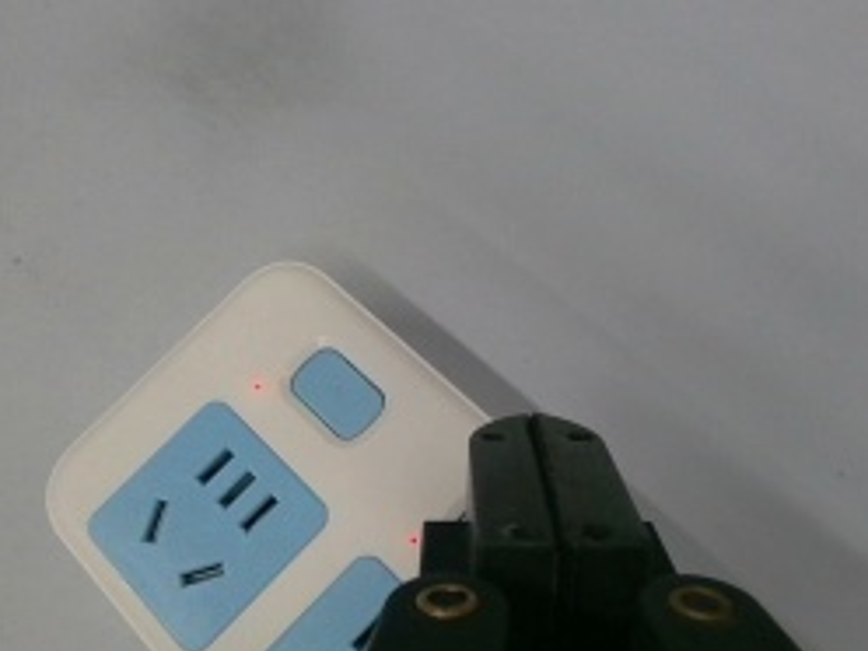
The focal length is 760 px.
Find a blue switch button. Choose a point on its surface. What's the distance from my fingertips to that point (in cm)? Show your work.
Where the fingertips would meet: pixel (510, 464), depth ≈ 11.2 cm
Blue switch button: pixel (334, 390), depth ≈ 14.0 cm
Ahead = object depth - fingertip depth = 14.0 - 11.2 = 2.8 cm
Right of the fingertips ≈ -3.0 cm
Down from the fingertips ≈ -1.2 cm
Distance = sqrt(ahead^2 + right^2 + down^2) = sqrt(2.8^2 + (-3.0)^2 + (-1.2)^2) = 4.3 cm
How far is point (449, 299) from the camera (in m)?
0.17
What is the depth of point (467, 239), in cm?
17.7
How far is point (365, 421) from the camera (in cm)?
13.7
